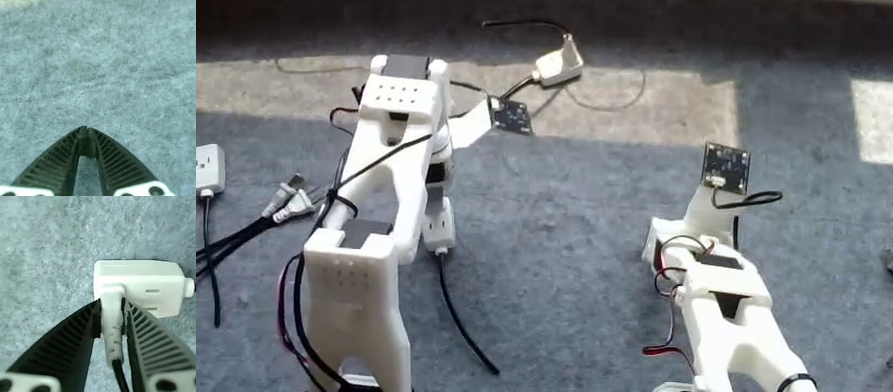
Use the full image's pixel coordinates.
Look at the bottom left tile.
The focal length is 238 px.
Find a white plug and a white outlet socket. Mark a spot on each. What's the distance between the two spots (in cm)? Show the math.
White plug: pixel (113, 324), depth ≈ 11.3 cm
White outlet socket: pixel (152, 286), depth ≈ 12.2 cm
Gap across the image ≈ 2.6 cm
Depth gap = 12.2 - 11.3 = 0.9 cm
Total distance = √(gap across the image² + depth gap²) = √(2.6² + 0.9²) = 2.8 cm
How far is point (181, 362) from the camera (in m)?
0.08
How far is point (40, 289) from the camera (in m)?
0.11
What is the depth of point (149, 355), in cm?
8.7
